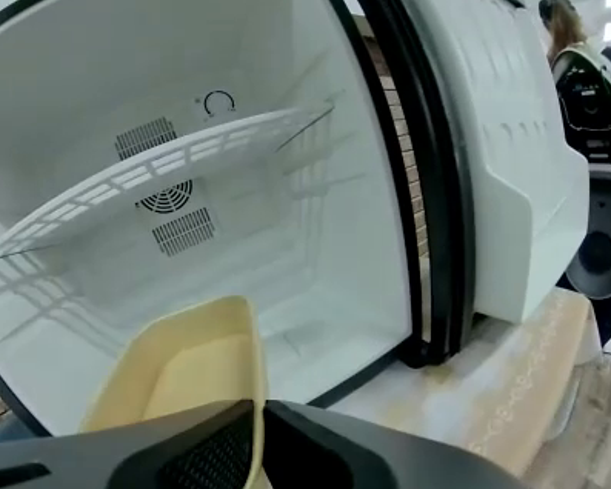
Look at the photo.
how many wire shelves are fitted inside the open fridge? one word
One
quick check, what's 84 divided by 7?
84 divided by 7 is 12.
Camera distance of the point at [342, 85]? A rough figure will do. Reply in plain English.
About 8 inches from the camera.
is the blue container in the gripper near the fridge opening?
Yes, but it's yellow, not blue.
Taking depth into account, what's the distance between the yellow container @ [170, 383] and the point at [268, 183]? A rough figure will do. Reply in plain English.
About 13 inches apart.
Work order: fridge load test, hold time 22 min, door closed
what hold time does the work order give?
The hold time is 22 min.
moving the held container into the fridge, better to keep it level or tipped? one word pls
Level
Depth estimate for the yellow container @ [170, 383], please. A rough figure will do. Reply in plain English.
6 inches, roughly.
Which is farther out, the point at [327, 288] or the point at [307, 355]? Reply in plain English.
It would be the point at [327, 288].
